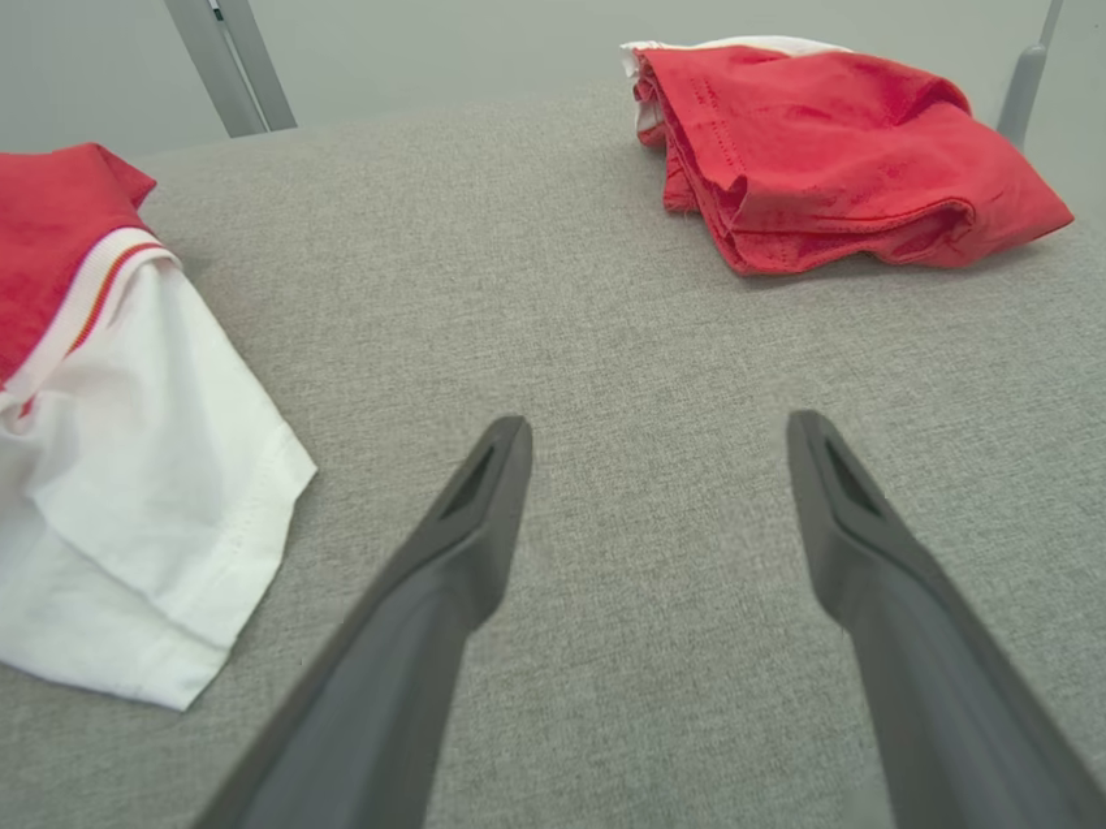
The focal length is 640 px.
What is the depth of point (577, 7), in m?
0.709
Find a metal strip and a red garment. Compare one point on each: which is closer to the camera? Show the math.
Metal strip: at (267, 86), depth ≈ 69.0 cm
Red garment: at (834, 154), depth ≈ 26.0 cm
Compare the depths: 26.0 < 69.0
Answer: red garment
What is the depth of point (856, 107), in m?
0.290
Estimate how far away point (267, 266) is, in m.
0.275
